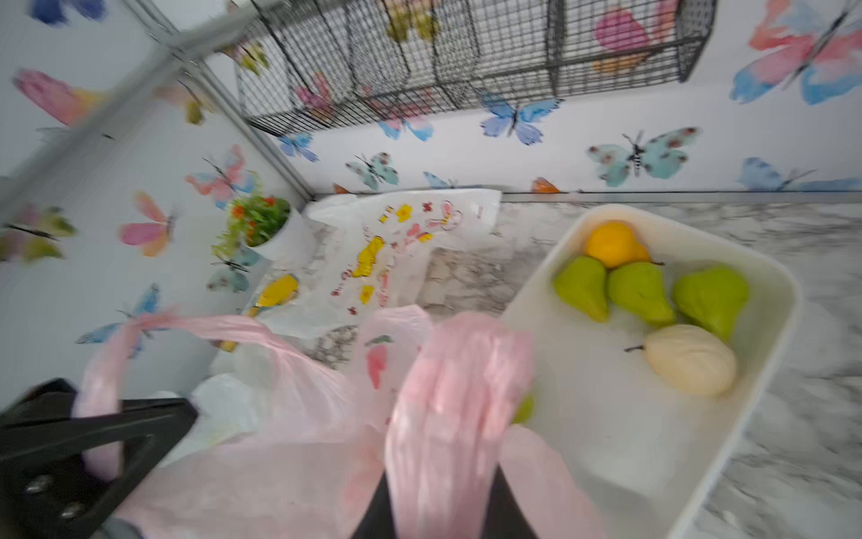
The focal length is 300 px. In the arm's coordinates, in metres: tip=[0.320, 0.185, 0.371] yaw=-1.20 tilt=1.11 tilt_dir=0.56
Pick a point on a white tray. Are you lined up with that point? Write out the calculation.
White tray: at (644, 440)
Spot straight below the gripper: (534, 482)
Offset right in the image ≈ 0.132 m
Offset up in the image ≈ 0.039 m
Image right, in the arm's axes = (cos(yaw), sin(yaw)) = (cos(-1.20), sin(-1.20)) = (0.362, -0.932)
Image up, in the arm's axes = (-sin(yaw), cos(yaw)) = (0.932, 0.362)
Move = offset right × image right + offset up × image up = 0.132 × (0.362, -0.932) + 0.039 × (0.932, 0.362) = (0.084, -0.109) m
New position = tip + move = (0.320, 0.185) + (0.084, -0.109) = (0.404, 0.076) m
Length of the move = √(0.084² + (-0.109)²) = 0.138 m
Lined up (within 0.02 m)? 0.138 ≥ 0.02, so no
